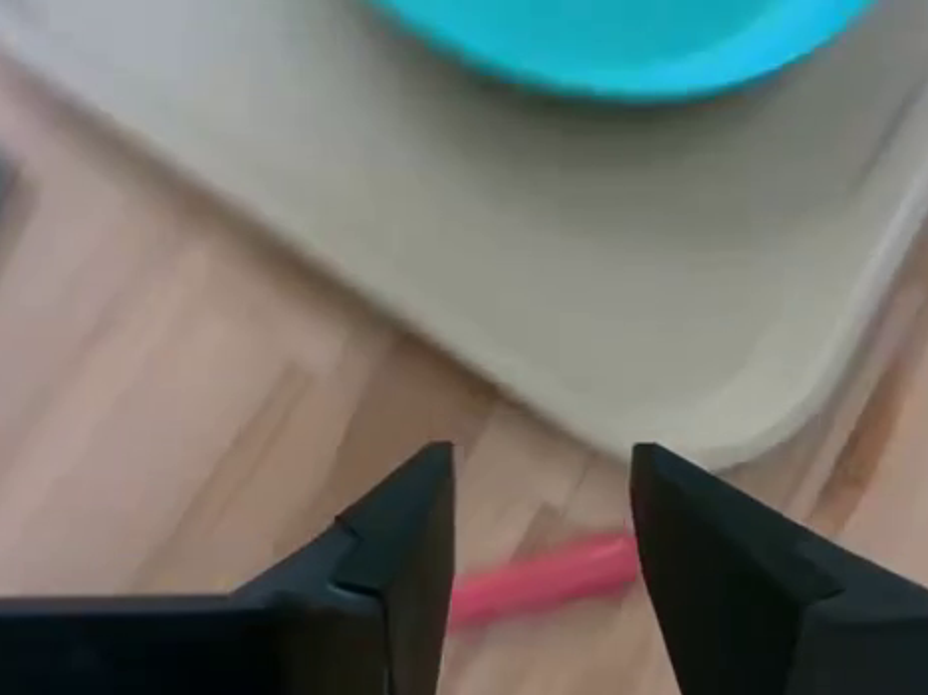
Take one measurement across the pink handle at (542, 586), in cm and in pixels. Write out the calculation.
Actual size ≈ 2.3 cm
Edge pixels: (534, 554), (549, 611)
Apparent size = sqrt((549 - 534)^2 + (611 - 554)^2) = 59 px
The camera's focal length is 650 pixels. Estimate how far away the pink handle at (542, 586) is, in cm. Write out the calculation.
Depth = focal length * actual size / apparent size = 650 * 2.3 / 59 = 25.3 cm
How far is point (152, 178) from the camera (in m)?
0.225
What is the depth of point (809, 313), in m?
0.262
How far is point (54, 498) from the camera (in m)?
0.220
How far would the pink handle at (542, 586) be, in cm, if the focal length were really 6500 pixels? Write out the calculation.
Depth = focal length * actual size / apparent size = 6500 * 2.3 / 59 = 253.4 cm
